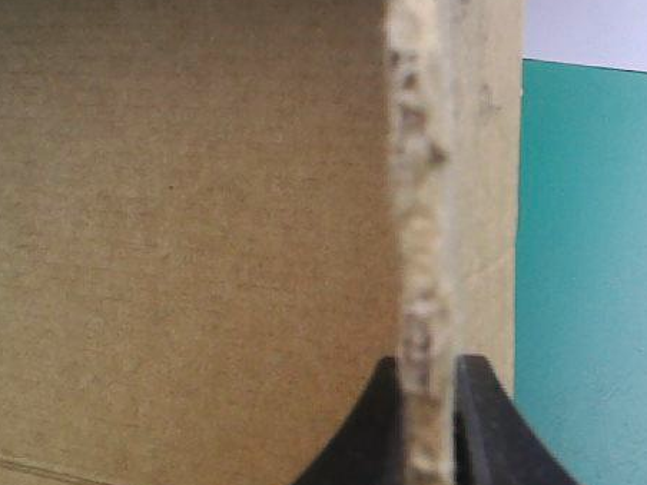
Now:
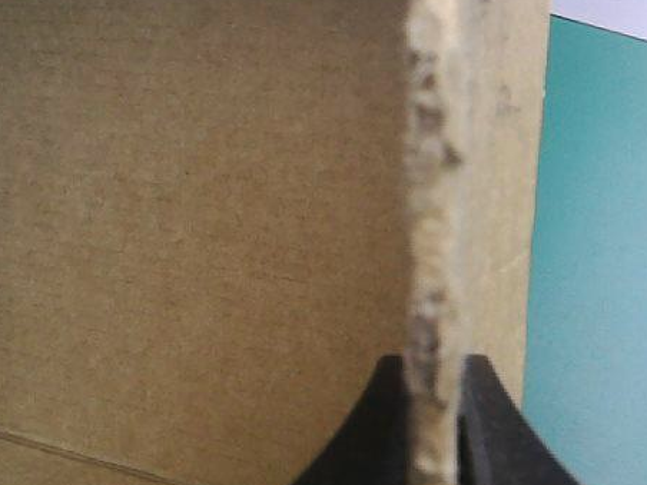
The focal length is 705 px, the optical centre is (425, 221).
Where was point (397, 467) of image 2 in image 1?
on the gripper
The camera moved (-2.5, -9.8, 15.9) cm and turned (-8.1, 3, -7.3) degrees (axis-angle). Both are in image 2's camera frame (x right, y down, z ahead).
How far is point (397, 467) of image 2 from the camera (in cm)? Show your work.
Same point in image 1: it moves with the camera, so can't triangulate
Depth ≈ 8.3 cm
